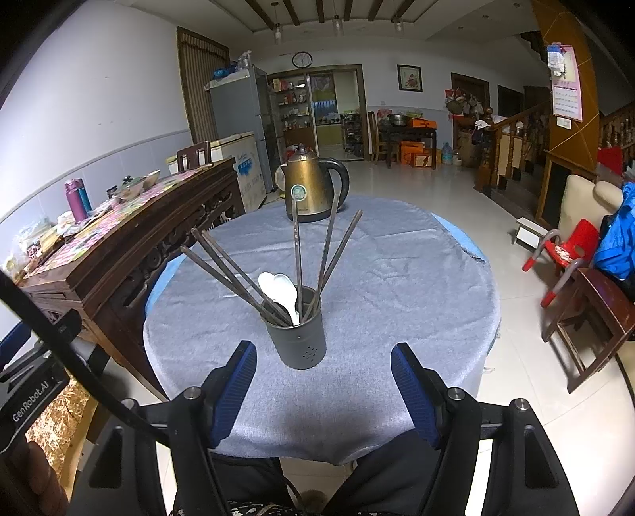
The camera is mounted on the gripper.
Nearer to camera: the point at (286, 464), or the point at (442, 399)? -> The point at (442, 399).
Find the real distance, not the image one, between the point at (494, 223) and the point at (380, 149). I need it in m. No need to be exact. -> 2.92m.
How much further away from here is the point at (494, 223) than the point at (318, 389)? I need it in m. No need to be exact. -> 1.57m.
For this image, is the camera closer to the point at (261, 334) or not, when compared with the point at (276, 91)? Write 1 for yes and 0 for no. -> 1
